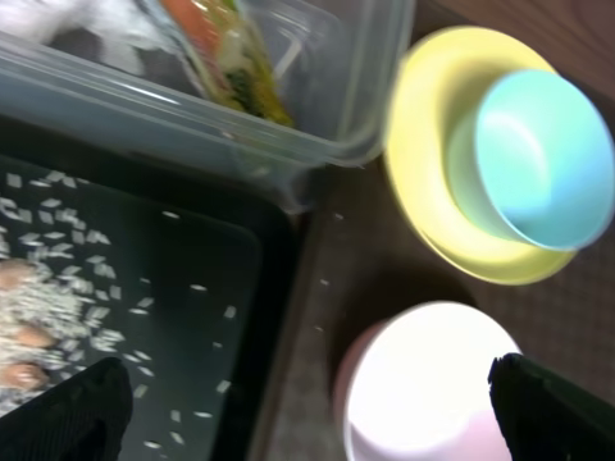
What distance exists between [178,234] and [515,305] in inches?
9.51

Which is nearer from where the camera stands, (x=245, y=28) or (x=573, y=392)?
(x=573, y=392)

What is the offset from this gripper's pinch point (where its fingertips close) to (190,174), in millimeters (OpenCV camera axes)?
(-57, -61, 109)

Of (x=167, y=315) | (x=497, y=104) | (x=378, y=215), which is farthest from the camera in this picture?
(x=497, y=104)

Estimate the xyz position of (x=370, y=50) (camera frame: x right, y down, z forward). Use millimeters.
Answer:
(30, -85, 197)

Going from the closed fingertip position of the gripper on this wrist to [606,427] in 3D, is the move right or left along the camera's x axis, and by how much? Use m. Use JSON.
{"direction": "right", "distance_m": 0.045}

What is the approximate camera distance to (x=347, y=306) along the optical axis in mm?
260

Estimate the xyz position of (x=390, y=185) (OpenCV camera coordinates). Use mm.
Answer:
(55, -30, 277)

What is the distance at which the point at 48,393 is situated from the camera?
0.238 ft

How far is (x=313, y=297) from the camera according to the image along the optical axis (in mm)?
253

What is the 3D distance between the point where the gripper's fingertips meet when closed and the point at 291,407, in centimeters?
16.0

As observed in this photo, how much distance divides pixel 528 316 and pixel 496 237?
0.224ft

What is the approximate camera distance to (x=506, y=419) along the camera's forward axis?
8.9 centimetres

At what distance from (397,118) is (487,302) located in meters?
0.145

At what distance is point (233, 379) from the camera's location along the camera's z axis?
0.760 ft

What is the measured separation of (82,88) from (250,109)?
0.344ft

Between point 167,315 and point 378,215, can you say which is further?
point 378,215

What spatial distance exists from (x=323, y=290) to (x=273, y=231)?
51 mm

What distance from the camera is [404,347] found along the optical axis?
25.7 centimetres

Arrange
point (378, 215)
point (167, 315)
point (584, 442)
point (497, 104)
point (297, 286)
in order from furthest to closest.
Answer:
point (497, 104) > point (378, 215) > point (297, 286) > point (167, 315) > point (584, 442)

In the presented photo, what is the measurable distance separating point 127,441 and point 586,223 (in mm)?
310

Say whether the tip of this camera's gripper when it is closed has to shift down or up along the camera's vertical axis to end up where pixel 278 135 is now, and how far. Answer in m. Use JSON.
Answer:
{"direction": "up", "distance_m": 0.069}

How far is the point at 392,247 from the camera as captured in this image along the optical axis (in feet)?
0.909

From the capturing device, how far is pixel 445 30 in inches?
12.59

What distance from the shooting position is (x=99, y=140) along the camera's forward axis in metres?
0.189

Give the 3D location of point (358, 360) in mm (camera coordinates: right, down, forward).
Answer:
(27, 69, 220)

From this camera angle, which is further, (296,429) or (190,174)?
(296,429)
